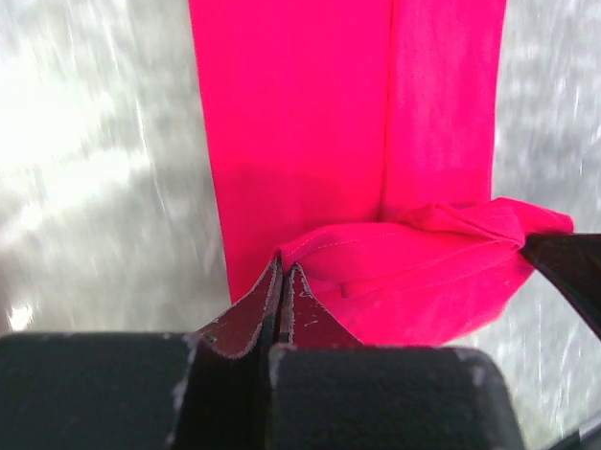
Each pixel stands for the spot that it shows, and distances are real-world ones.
Input: Please give distance of the spot at 98,202 from the spot at 93,241.
Output: Roughly 1.8 cm.
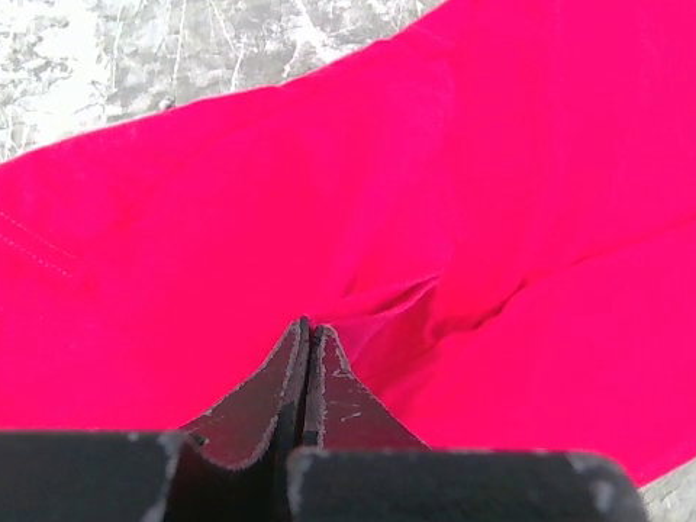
Input: Please give distance of the spot at 424,492 from the spot at 145,177.
Output: Roughly 24.8 cm.
